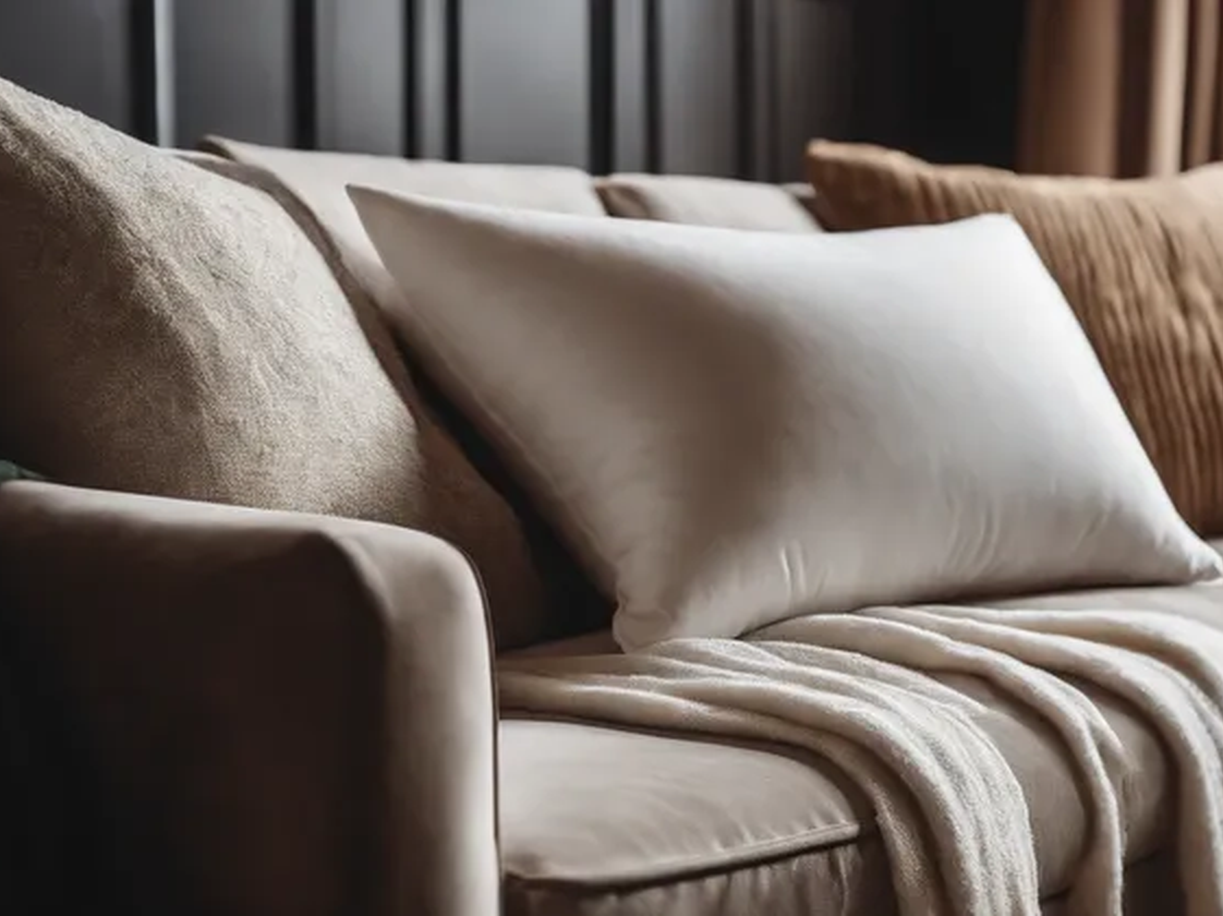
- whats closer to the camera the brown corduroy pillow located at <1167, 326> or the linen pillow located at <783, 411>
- the linen pillow
